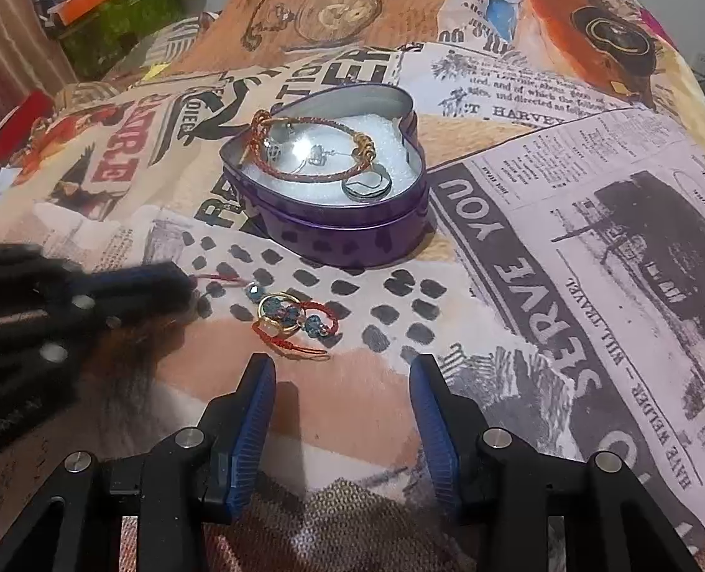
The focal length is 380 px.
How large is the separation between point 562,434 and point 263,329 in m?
0.117

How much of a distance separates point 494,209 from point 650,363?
0.323 ft

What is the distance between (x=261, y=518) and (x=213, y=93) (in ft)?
1.049

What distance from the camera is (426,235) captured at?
0.167m

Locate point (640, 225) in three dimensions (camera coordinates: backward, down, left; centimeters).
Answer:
(-14.7, -2.8, -14.2)

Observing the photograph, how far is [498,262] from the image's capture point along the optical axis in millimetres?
151

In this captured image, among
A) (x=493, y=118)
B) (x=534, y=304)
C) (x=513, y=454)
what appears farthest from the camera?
(x=493, y=118)

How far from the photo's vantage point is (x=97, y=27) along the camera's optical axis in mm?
1008

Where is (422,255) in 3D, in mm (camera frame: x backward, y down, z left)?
(-160, -13, -30)

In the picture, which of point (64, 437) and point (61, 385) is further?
point (64, 437)

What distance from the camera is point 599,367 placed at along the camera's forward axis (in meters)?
0.116

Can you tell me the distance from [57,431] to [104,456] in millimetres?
30

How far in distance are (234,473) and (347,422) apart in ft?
0.187

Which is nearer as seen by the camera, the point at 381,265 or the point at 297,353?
the point at 297,353

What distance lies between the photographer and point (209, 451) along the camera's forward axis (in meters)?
0.075

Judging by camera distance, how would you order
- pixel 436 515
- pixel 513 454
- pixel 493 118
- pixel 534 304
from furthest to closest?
pixel 493 118
pixel 534 304
pixel 436 515
pixel 513 454

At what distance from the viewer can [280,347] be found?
142 millimetres

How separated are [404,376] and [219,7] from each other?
1.856 meters

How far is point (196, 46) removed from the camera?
500mm

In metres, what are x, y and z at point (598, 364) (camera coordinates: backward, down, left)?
(-0.117, 0.029, -0.089)

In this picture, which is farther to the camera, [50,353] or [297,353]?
[297,353]

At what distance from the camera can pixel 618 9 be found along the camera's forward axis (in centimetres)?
38.1

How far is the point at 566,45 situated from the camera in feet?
1.302
